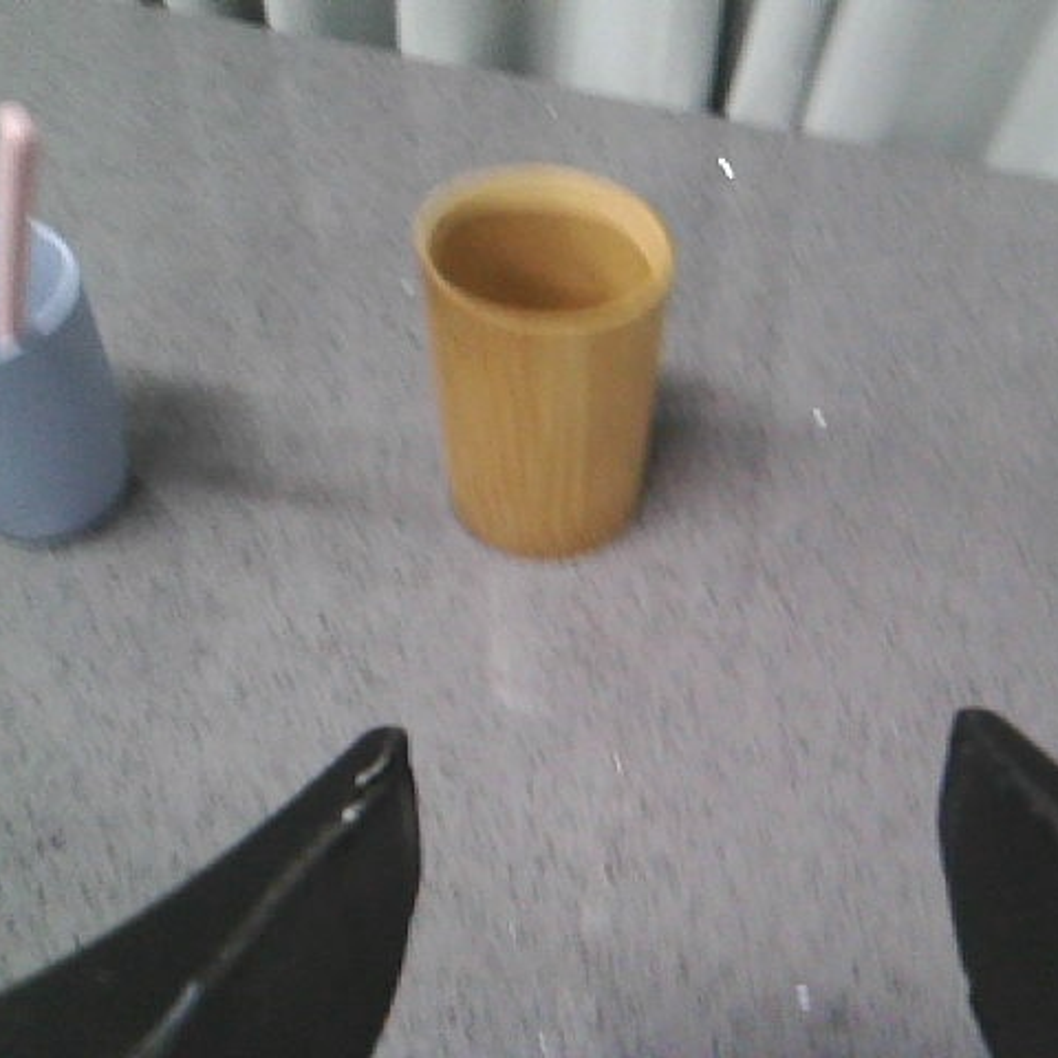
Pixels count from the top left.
Actual length of the bamboo cup at <547, 263>, please. (Unit: centimetres)
Answer:
14.1 cm
Hey, how wide's the bamboo cup at <547, 263> (centimetres)?
Answer:
7.2 cm
I want to know how far the bamboo cup at <547, 263> is from the camera. (Unit: centimetres)
Answer:
38.5 cm
